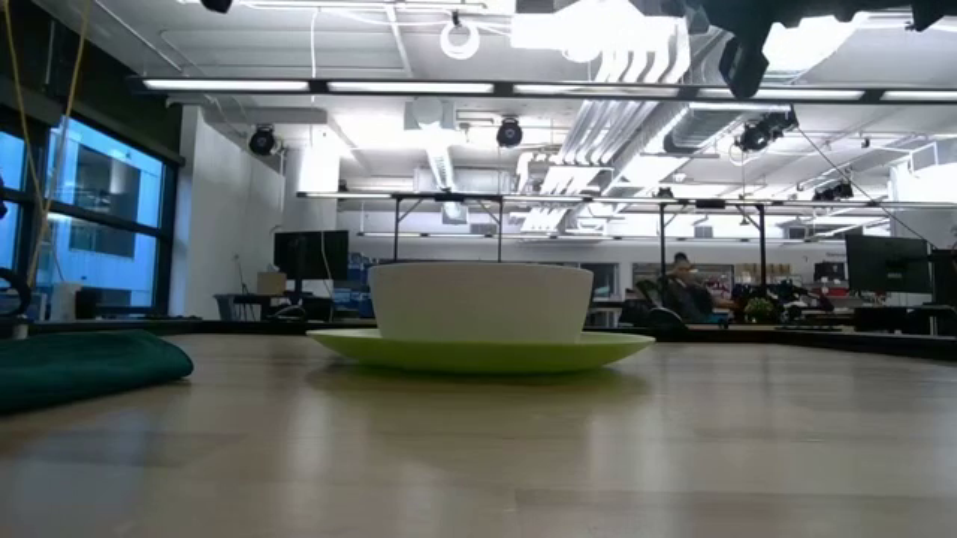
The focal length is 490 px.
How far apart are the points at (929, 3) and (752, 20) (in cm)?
13.7
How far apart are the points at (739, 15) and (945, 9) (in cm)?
15.0
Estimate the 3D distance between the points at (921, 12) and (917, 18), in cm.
0.5
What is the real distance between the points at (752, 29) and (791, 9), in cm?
3.0
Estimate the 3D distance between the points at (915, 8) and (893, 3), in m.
0.025
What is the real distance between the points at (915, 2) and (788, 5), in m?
0.104
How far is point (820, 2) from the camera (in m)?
0.384
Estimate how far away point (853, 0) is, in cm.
38.4
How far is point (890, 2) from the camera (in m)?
0.389
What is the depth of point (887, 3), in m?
0.391
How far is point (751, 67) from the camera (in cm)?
43.0
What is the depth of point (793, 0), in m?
0.386
